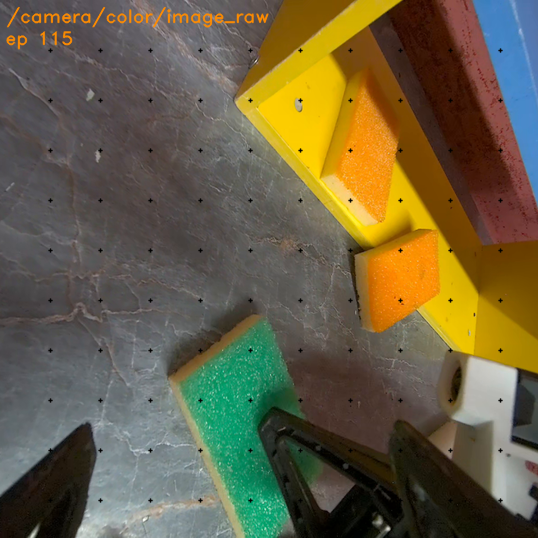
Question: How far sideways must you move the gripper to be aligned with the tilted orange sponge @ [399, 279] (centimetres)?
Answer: right: 15.7 centimeters

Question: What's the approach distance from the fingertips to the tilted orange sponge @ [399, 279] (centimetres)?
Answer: about 19.7 centimeters

